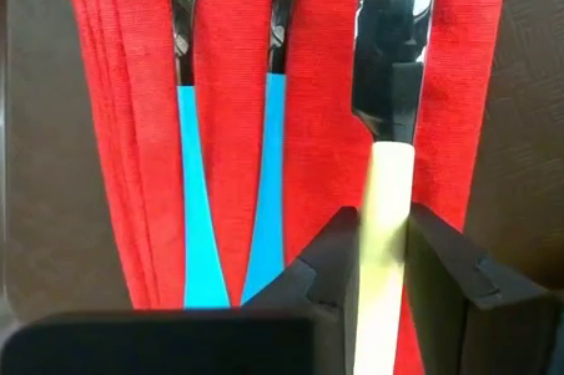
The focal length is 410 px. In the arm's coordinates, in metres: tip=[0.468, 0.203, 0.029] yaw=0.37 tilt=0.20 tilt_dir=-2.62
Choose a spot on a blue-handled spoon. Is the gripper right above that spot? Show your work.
Blue-handled spoon: at (189, 127)
Going straight down, the gripper lands at: (379, 221)
Error right in the image ~ -0.060 m
Error up in the image ~ 0.019 m
Image right, in the arm's axes = (cos(yaw), sin(yaw)) = (cos(0.37), sin(0.37)) = (0.932, 0.362)
Image up, in the arm's axes = (-sin(yaw), cos(yaw)) = (-0.362, 0.932)
Move = error right * image right + error up * image up = -0.060 * (0.932, 0.362) + 0.019 * (-0.362, 0.932) = (-0.063, -0.004) m
Target = tip + move = (0.468, 0.203) + (-0.063, -0.004) = (0.405, 0.199) m
Distance to move = sqrt((-0.063)**2 + (-0.004)**2) = 0.063 m
Lined up (within 0.02 m)? 0.063 >= 0.02, so no
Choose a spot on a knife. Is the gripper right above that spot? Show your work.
Knife: at (388, 26)
Going straight down, the gripper lands at: (379, 221)
Error right in the image ~ -0.001 m
Error up in the image ~ 0.050 m
Image right, in the arm's axes = (cos(yaw), sin(yaw)) = (cos(0.37), sin(0.37)) = (0.932, 0.362)
Image up, in the arm's axes = (-sin(yaw), cos(yaw)) = (-0.362, 0.932)
Move = error right * image right + error up * image up = -0.001 * (0.932, 0.362) + 0.050 * (-0.362, 0.932) = (-0.019, 0.046) m
Target = tip + move = (0.468, 0.203) + (-0.019, 0.046) = (0.449, 0.249) m
Distance to move = sqrt((-0.019)**2 + 0.046**2) = 0.050 m
Lined up (within 0.02 m)? 0.050 >= 0.02, so no
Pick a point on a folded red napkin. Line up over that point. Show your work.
Folded red napkin: at (121, 113)
Going straight down, the gripper lands at: (379, 221)
Error right in the image ~ -0.082 m
Error up in the image ~ 0.022 m
Image right, in the arm's axes = (cos(yaw), sin(yaw)) = (cos(0.37), sin(0.37)) = (0.932, 0.362)
Image up, in the arm's axes = (-sin(yaw), cos(yaw)) = (-0.362, 0.932)
Move = error right * image right + error up * image up = -0.082 * (0.932, 0.362) + 0.022 * (-0.362, 0.932) = (-0.084, -0.009) m
Target = tip + move = (0.468, 0.203) + (-0.084, -0.009) = (0.384, 0.194) m
Distance to move = sqrt((-0.084)**2 + (-0.009)**2) = 0.084 m
Lined up before the move (within 0.02 m)? 0.084 >= 0.02, so no
